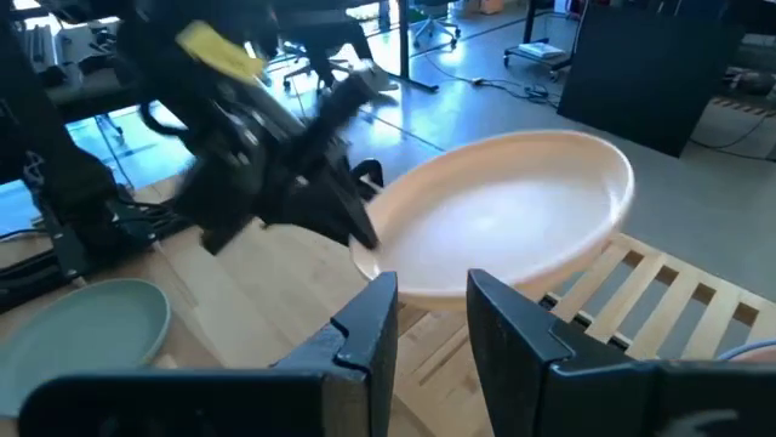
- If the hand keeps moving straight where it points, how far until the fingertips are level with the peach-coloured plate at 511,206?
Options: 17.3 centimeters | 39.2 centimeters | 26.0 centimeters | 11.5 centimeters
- 17.3 centimeters
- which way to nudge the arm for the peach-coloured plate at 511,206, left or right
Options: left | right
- right
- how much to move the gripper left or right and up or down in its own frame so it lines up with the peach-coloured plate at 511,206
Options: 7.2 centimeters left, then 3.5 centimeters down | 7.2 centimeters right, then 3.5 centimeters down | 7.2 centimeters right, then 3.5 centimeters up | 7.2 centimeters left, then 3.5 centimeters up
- 7.2 centimeters right, then 3.5 centimeters down
